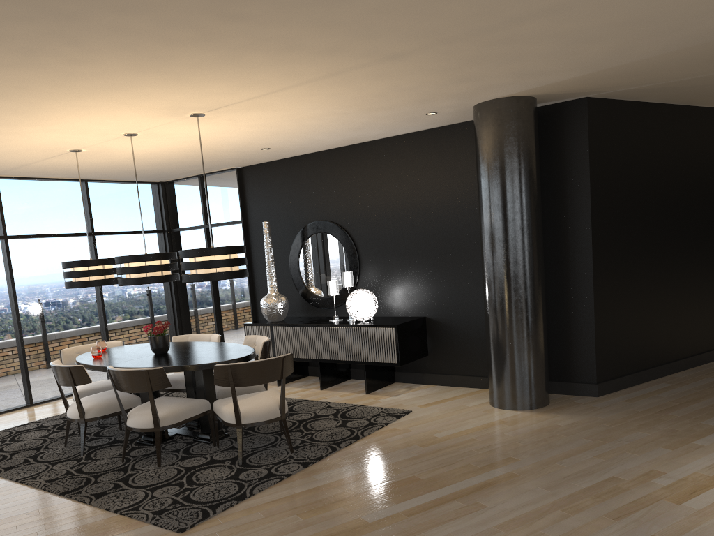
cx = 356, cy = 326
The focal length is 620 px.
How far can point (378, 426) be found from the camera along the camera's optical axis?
5388mm

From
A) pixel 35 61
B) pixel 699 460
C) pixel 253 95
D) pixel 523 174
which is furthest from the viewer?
pixel 523 174

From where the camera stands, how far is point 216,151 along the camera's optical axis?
668 cm

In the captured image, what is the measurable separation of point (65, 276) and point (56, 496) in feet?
7.80

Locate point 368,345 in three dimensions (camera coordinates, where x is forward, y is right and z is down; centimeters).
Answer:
(653, 12, 20)

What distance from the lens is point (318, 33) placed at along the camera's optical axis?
329 cm

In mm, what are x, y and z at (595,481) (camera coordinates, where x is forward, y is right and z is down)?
(3899, 1508, 976)

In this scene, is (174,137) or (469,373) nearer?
(174,137)

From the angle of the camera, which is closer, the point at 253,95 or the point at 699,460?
the point at 699,460

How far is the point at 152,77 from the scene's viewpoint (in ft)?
12.6

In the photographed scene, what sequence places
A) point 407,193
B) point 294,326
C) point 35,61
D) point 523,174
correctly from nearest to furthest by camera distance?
1. point 35,61
2. point 523,174
3. point 407,193
4. point 294,326

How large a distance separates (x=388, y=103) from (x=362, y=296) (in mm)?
2140

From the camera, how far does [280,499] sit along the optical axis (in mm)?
4027

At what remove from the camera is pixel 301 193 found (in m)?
7.51

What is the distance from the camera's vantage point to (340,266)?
7.32 m

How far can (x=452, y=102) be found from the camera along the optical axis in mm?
5243

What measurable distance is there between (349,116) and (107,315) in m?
4.66

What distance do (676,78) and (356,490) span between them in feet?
13.8

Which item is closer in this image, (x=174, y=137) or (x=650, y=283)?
(x=174, y=137)

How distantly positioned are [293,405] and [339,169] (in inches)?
109

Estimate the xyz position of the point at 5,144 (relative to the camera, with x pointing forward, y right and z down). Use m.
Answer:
(5.45, -3.11, -1.61)

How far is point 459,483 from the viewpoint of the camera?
13.3 ft

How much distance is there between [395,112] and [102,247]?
4.73m
